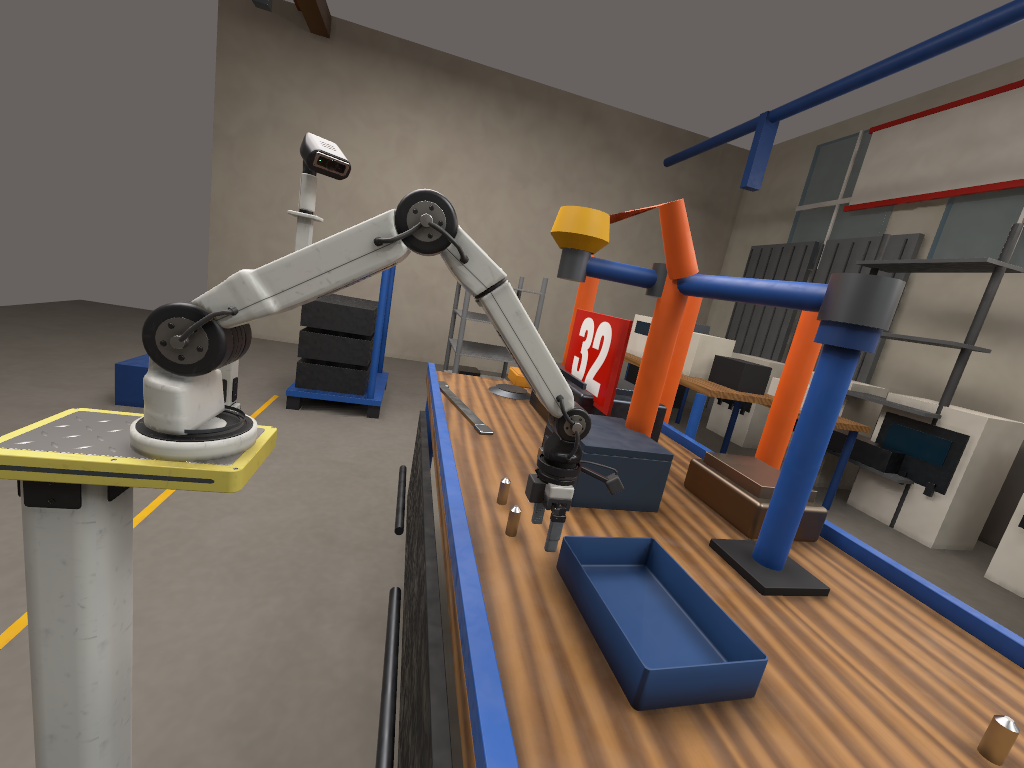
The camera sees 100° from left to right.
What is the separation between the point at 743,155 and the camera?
6.821 metres

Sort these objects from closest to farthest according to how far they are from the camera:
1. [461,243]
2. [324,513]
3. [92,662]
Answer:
[461,243], [92,662], [324,513]

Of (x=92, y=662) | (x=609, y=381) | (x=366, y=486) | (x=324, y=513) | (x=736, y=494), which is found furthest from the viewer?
(x=366, y=486)

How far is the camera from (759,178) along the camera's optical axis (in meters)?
4.264

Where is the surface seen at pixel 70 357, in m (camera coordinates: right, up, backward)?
(-3.887, 0.233, -3.816)

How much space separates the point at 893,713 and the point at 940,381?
16.462 feet

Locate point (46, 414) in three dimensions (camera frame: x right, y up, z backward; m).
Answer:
(-2.918, -0.191, -2.717)

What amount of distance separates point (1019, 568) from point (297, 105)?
804.2 centimetres

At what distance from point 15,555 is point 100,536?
1.752 metres

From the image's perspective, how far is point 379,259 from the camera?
0.525 metres

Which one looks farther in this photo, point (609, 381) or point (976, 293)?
point (976, 293)

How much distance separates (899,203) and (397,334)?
20.109 feet

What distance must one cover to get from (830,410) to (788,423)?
49.8 cm

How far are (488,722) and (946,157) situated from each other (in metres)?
6.156

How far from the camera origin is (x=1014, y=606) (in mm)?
2655

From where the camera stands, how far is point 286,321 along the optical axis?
6016mm

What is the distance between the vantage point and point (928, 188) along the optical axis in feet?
14.031

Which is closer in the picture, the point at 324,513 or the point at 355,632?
the point at 355,632

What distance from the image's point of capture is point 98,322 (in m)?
5.194

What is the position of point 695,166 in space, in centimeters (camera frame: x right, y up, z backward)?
(283.7, 336.3, -670.1)

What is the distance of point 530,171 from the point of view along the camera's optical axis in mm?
6210

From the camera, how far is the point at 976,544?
3.538 m

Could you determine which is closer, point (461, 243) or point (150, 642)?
point (461, 243)
